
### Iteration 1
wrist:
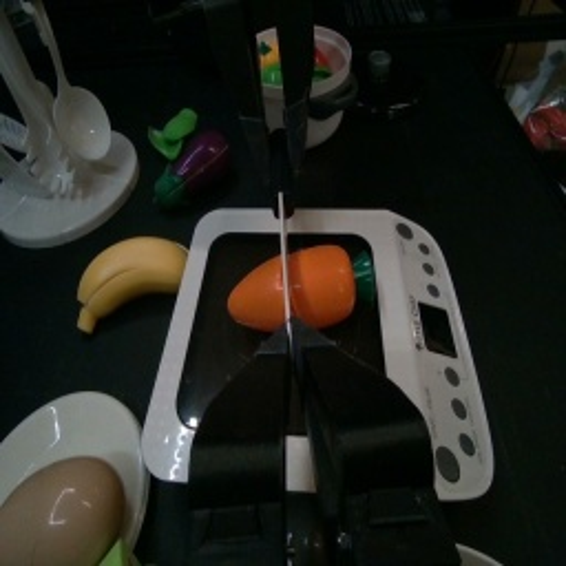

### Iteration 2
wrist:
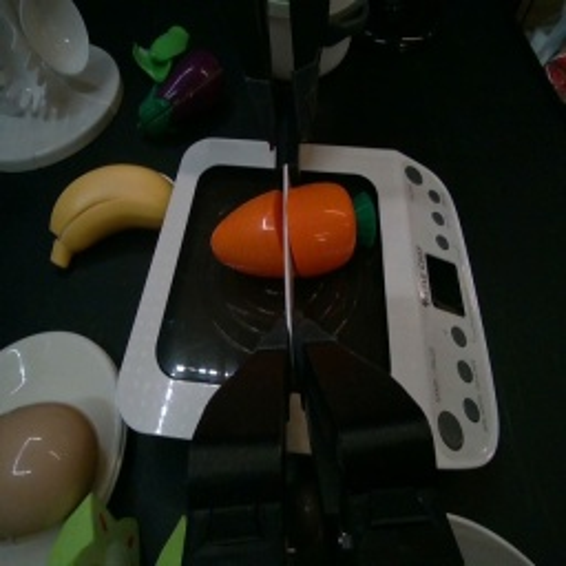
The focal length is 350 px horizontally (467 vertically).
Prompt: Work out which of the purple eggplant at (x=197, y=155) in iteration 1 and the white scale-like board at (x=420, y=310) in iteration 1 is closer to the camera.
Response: The white scale-like board

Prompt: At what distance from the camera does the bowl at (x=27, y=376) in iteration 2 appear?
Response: Around 0.198 m

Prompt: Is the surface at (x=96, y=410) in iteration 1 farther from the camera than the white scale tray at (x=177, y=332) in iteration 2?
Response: Yes

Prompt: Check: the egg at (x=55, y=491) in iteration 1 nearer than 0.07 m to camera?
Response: No

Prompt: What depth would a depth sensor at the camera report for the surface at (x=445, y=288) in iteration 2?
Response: Around 0.216 m

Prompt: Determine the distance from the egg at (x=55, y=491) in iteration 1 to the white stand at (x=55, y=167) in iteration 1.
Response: Around 0.259 m

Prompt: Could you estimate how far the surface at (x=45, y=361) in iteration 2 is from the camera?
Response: Around 0.202 m

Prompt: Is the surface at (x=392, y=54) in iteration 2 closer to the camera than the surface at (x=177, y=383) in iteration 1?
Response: No

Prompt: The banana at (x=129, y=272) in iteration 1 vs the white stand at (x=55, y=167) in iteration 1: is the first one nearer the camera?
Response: Yes

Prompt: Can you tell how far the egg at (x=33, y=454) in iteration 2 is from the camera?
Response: Around 0.151 m

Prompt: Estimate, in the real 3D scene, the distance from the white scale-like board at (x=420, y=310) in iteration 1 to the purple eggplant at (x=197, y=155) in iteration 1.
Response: Around 0.245 m

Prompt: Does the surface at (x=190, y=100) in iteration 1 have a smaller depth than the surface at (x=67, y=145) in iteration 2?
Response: No

